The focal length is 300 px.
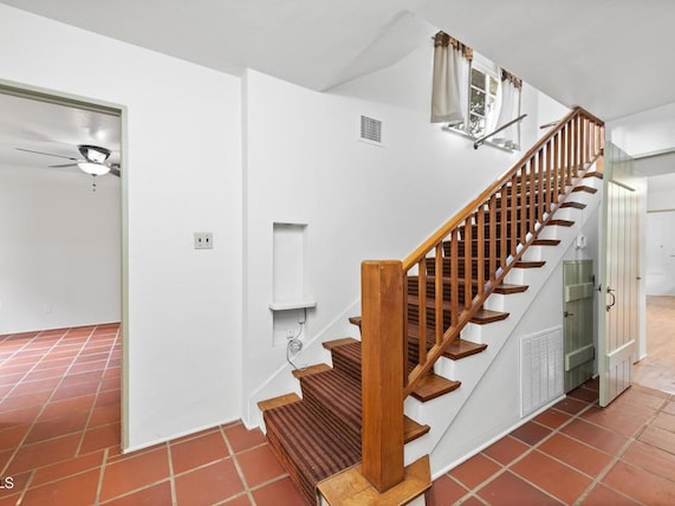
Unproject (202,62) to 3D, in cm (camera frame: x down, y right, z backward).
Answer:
(-138, -97, -222)

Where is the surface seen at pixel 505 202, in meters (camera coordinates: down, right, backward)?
(-0.38, 1.28, -2.31)

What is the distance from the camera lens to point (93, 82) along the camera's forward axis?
76.4 inches

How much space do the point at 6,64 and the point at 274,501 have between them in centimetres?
282

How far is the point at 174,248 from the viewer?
2173 mm

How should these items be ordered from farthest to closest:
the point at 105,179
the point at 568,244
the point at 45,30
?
the point at 105,179, the point at 568,244, the point at 45,30

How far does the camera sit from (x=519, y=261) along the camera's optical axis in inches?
97.9

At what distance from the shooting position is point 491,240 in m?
2.32

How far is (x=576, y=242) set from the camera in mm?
2882

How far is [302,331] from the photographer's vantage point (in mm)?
2565

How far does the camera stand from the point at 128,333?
80.0 inches

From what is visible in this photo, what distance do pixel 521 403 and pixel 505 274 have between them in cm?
100

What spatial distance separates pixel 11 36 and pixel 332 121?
79.7 inches

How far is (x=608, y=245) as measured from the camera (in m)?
2.57

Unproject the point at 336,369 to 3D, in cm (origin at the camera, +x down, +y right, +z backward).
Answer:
(94, -1, -247)

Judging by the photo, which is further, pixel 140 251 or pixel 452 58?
pixel 452 58

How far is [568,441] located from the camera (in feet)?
6.92

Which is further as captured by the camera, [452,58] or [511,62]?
[452,58]

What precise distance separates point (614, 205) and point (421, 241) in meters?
1.69

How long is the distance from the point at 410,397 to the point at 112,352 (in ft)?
13.3

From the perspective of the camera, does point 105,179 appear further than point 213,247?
Yes

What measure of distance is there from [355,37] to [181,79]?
1260 millimetres

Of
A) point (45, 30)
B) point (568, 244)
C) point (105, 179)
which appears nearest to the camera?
point (45, 30)
